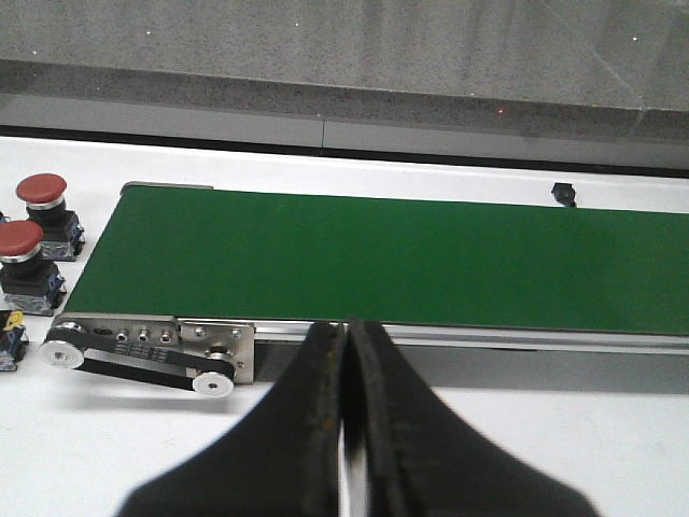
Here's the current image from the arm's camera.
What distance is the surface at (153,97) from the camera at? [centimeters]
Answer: 60.8
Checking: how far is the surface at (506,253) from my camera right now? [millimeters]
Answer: 436
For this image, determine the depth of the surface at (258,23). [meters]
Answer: 0.739
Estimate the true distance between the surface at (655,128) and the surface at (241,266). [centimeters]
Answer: 52.5
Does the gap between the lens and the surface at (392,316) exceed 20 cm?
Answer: Yes
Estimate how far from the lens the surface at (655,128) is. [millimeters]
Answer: 633
